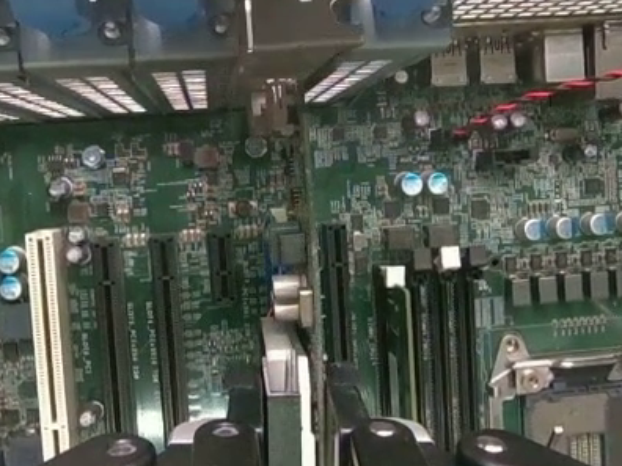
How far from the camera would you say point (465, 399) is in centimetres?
24.1

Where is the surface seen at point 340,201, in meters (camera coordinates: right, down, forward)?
(0.010, -0.012, 0.229)

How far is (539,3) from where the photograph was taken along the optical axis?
178 millimetres

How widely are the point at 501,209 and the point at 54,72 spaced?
17.5cm

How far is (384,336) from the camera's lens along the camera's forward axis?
23.1cm

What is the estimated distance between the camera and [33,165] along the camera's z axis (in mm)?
211

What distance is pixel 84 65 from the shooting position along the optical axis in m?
0.110

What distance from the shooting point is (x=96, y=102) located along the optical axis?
0.546 feet

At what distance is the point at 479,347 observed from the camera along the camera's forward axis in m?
0.242

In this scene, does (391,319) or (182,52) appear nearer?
(182,52)

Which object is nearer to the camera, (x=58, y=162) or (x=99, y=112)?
(x=99, y=112)

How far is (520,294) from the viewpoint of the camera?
23.7cm

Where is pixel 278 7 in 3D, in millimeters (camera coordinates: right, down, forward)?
(-6, -42, 113)

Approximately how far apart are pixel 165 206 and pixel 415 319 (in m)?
0.100

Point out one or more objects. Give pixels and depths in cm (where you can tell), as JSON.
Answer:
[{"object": "green motherboard", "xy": [160, 179], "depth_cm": 21.9}, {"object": "gpu", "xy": [285, 422]}]

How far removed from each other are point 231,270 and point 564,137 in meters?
0.136

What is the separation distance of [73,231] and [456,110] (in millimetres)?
145

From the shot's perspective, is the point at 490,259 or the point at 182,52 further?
the point at 490,259
